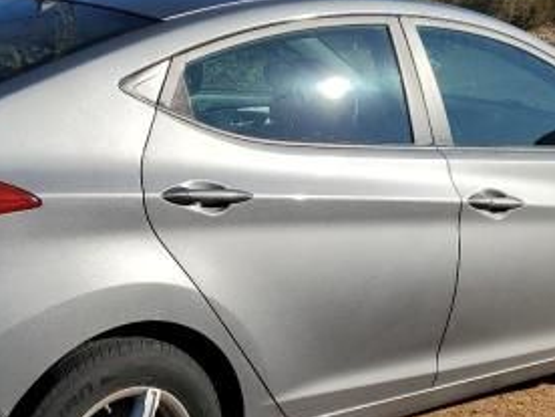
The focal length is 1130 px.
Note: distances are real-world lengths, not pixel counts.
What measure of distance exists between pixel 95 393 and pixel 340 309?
86 centimetres

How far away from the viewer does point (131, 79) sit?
9.91ft

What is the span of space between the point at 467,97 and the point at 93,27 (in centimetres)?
134

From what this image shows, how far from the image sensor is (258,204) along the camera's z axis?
10.3ft

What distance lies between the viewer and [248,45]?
334 cm

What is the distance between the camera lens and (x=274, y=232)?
3.16m

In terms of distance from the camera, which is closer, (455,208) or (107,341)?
(107,341)

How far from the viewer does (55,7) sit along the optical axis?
356cm

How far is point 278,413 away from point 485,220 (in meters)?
0.98

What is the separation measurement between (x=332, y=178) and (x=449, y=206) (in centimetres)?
49

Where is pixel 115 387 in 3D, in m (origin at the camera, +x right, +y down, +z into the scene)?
(-0.41, 0.45, 2.84)

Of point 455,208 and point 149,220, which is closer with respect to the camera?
point 149,220

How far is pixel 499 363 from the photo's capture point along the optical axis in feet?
13.0

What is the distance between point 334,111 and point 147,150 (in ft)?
2.46

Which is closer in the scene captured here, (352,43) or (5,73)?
(5,73)

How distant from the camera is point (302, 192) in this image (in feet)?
10.6

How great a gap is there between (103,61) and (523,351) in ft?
6.18

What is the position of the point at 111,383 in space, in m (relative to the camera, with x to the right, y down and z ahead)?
(-0.42, 0.44, 2.83)

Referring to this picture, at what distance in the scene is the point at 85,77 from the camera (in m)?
2.95

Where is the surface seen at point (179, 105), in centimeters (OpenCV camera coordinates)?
(-27, -28, 310)

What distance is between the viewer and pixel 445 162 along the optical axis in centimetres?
369
